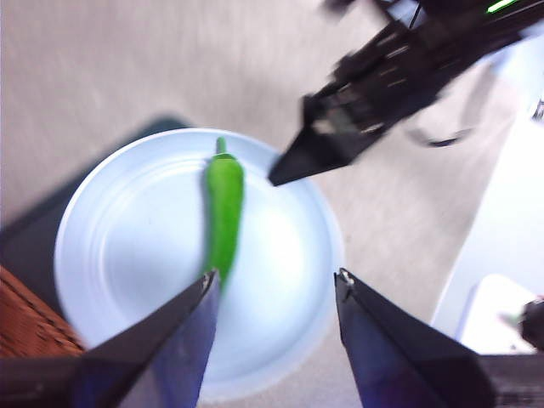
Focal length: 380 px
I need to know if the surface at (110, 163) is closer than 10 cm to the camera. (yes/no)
no

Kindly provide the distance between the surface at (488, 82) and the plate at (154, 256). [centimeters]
approx 66.7 cm

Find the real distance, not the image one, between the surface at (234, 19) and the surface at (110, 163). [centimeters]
Just about 43.2 cm.

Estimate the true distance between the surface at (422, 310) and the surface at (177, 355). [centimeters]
About 41.2 cm, straight-line.

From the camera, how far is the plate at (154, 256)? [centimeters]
Somewhere near 30.4 cm.

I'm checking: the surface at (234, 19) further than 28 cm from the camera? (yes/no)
yes

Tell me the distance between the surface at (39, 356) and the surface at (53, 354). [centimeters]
I'd say 2.5 cm.

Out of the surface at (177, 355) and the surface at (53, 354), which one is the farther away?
The surface at (53, 354) is more distant.

